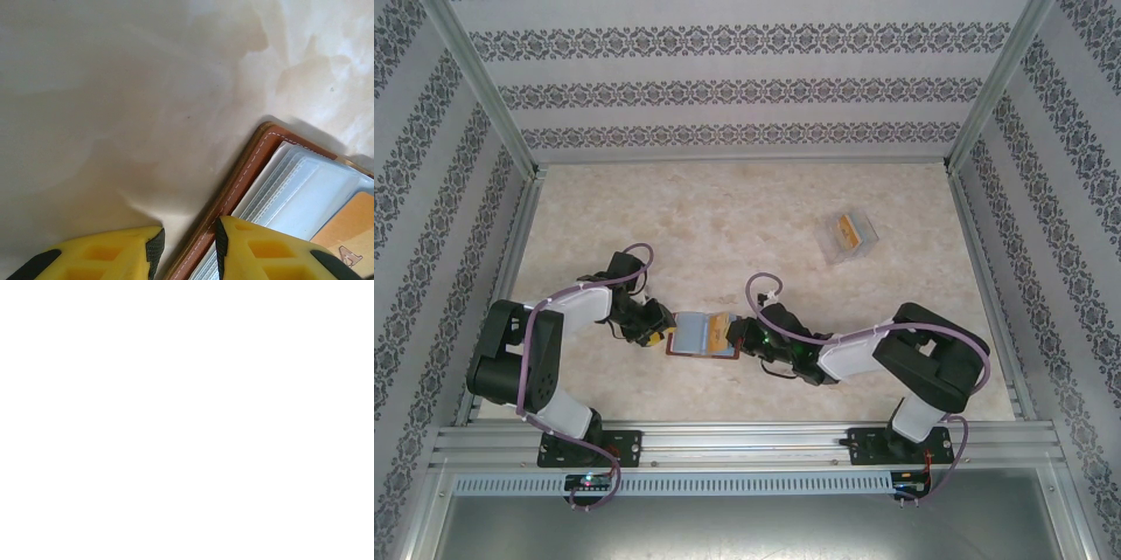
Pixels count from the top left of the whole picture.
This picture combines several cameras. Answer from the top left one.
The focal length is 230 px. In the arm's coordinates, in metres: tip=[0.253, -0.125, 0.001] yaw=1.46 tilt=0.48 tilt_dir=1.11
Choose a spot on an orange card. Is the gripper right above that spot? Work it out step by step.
Orange card: pixel (350, 224)
Going straight down, the gripper lands at: (184, 225)
Offset right in the picture ≈ 0.103 m
Offset up in the picture ≈ -0.040 m
Picture right, in the arm's axes = (cos(yaw), sin(yaw)) = (cos(1.46), sin(1.46)) = (0.111, 0.994)
Picture up, in the arm's axes = (-sin(yaw), cos(yaw)) = (-0.994, 0.111)
Move = offset right × picture right + offset up × picture up = 0.103 × (0.111, 0.994) + (-0.040) × (-0.994, 0.111) = (0.051, 0.098) m
Goal = tip + move = (0.253, -0.125) + (0.051, 0.098) = (0.304, -0.027) m
Distance to move = √(0.051² + 0.098²) = 0.110 m
Lined up (within 0.02 m)? 0.110 ≥ 0.02, so no
